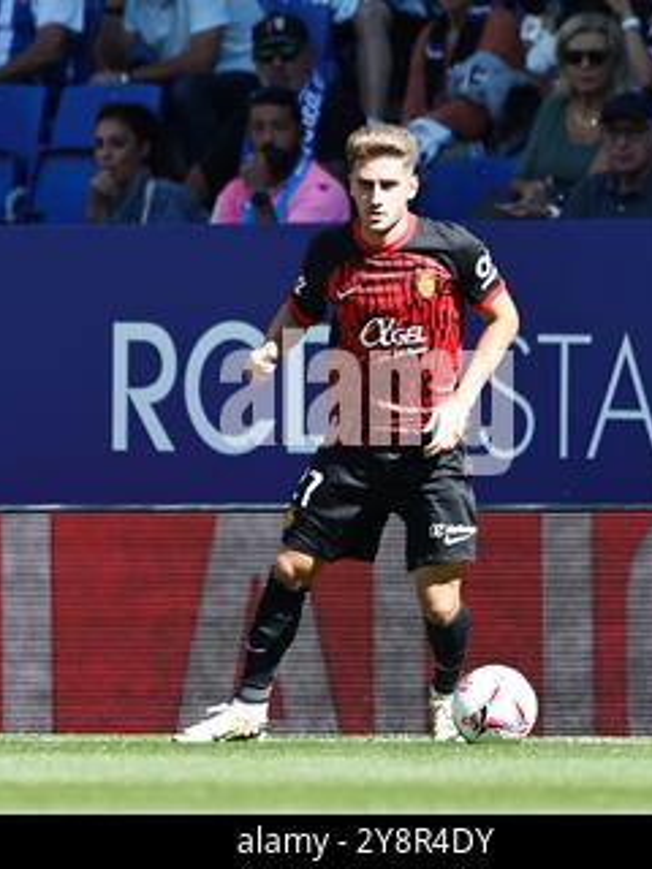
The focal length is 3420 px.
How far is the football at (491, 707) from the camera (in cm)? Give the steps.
Opposite edges: (453, 703), (538, 703)
True size ≈ 29.8 cm
Apparent size = 538 − 453 = 85 px
Distance = focal length × true size ÷ apparent size = 3420 × 29.8 ÷ 85 = 1199.0 cm
